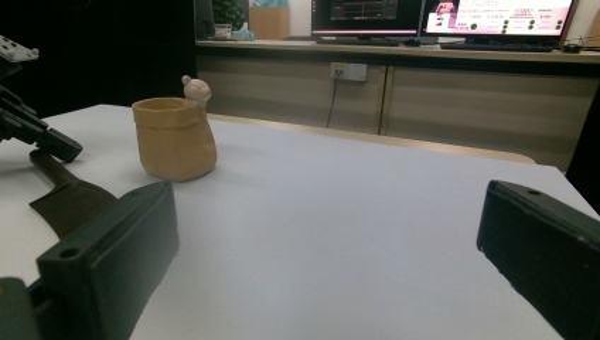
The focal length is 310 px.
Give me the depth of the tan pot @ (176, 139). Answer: Approximately 311 mm.
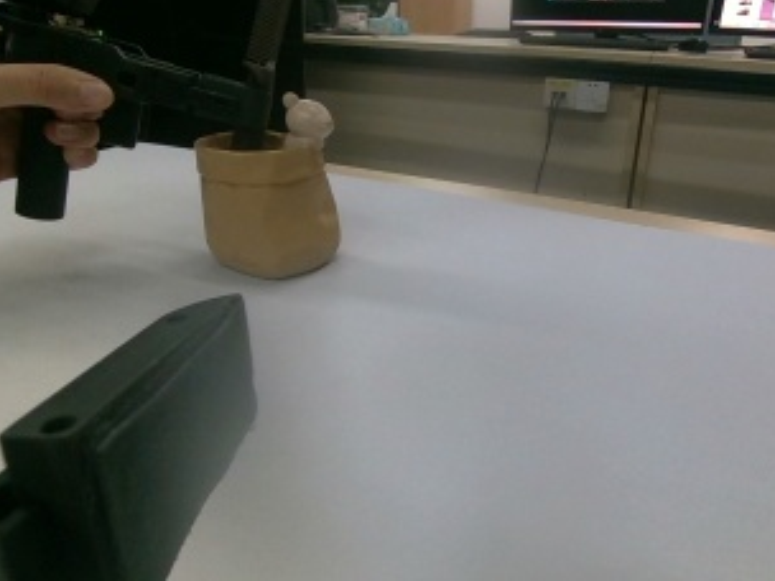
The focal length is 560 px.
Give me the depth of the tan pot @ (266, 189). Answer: Approximately 317 mm.
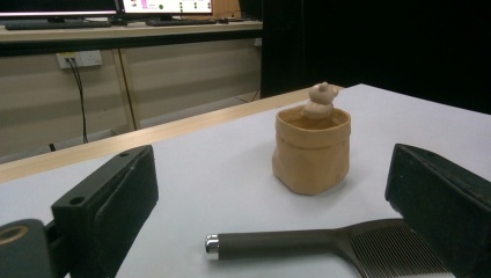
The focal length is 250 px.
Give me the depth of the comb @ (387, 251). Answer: Approximately 199 mm.
